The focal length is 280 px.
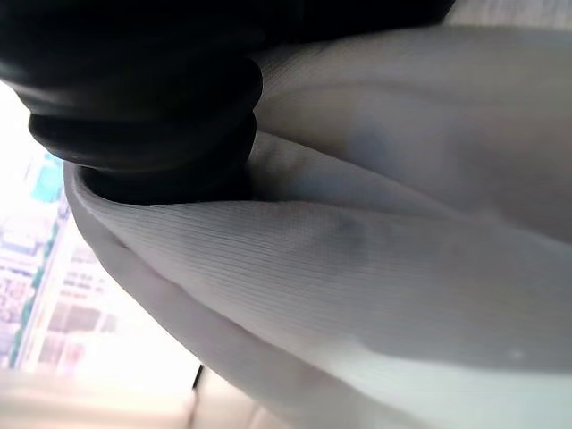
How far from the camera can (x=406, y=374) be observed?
0.057 m

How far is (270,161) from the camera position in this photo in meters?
0.073

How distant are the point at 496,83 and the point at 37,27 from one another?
89mm

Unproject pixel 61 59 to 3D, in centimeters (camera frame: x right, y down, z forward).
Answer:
(-2.9, -2.3, 3.9)

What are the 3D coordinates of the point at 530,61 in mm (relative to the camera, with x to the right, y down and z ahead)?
(58, -38, 64)

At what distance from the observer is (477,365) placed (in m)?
0.054

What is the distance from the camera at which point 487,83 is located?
67mm

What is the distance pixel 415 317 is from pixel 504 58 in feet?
0.207

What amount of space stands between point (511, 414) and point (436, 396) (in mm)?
14

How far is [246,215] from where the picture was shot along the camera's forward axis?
6.0 centimetres

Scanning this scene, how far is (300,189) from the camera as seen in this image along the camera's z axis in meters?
0.071

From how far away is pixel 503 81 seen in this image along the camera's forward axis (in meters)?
0.066

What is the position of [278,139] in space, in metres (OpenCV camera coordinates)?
(0.001, -0.023, 0.075)

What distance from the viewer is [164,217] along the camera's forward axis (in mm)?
60

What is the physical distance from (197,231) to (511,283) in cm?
6.4

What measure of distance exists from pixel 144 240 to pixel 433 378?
66 mm

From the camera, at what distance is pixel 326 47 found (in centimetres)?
6.9
